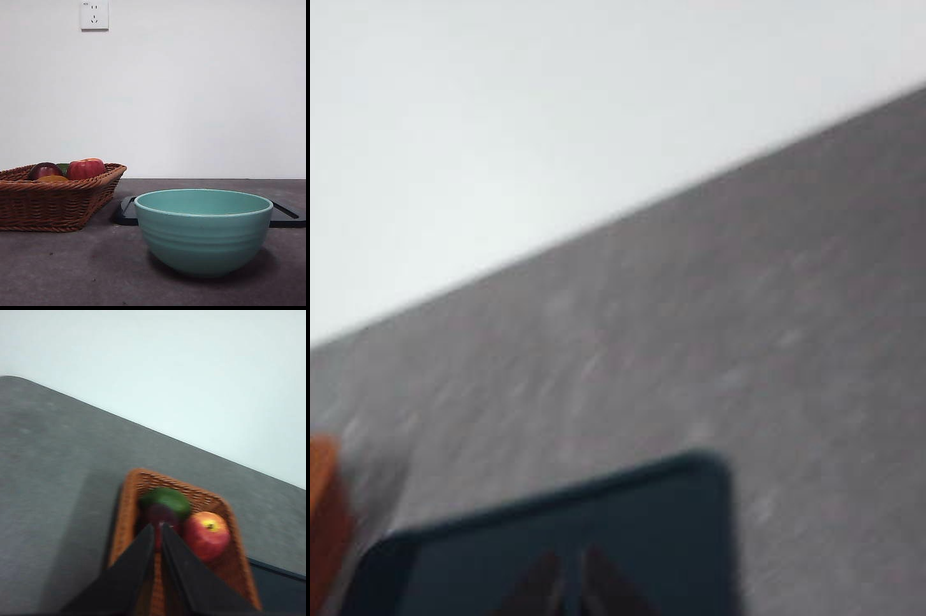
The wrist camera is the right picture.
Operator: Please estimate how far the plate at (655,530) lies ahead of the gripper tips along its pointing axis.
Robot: Approx. 255 mm.
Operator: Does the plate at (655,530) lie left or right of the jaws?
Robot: Right.
